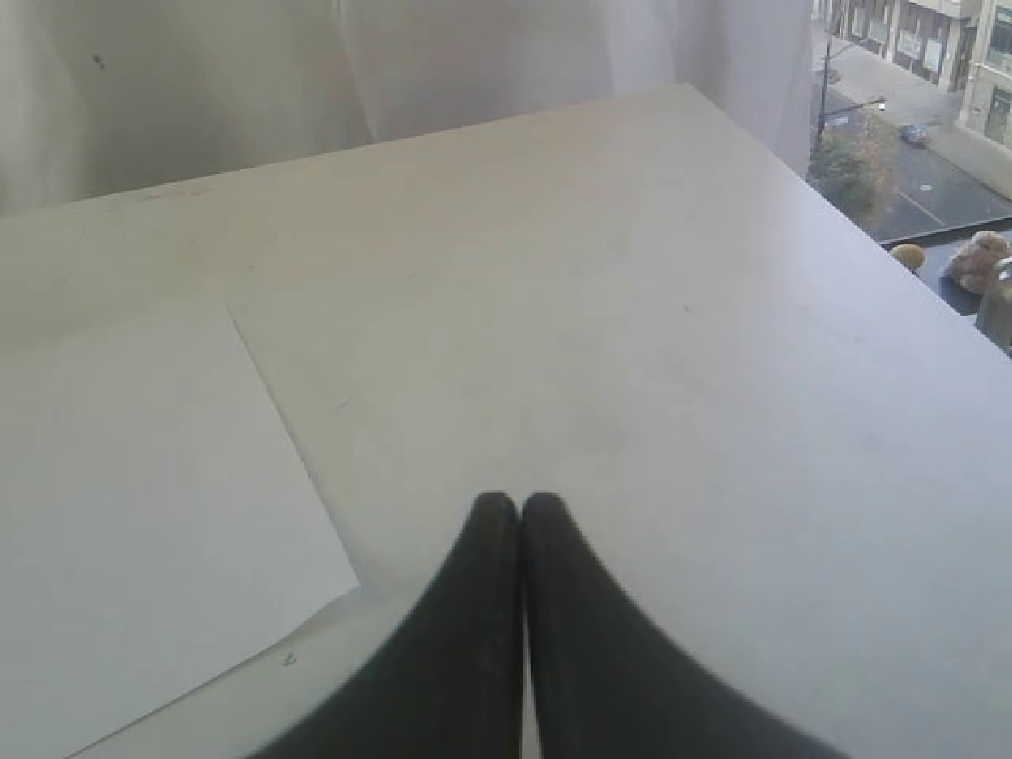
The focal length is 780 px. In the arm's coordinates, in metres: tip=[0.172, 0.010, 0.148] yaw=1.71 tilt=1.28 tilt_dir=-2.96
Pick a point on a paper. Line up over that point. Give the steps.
Paper: at (169, 544)
Going straight down, the gripper lands: below the picture
Gap right in the picture ≈ -0.161 m
Gap up in the picture ≈ 0.140 m
Picture right, in the arm's axes = (cos(yaw), sin(yaw)) = (cos(1.71), sin(1.71)) = (-0.139, 0.990)
Picture up, in the arm's axes = (-sin(yaw), cos(yaw)) = (-0.990, -0.139)
Move = gap right · picture right + gap up · picture up = -0.161 · (-0.139, 0.990) + 0.140 · (-0.990, -0.139) = (-0.116, -0.179) m
Goal = tip + move = (0.172, 0.010) + (-0.116, -0.179) = (0.056, -0.169) m
Distance to move = √((-0.116)² + (-0.179)²) = 0.213 m
Lined up already (within 0.02 m)? 0.213 ≥ 0.02, so no
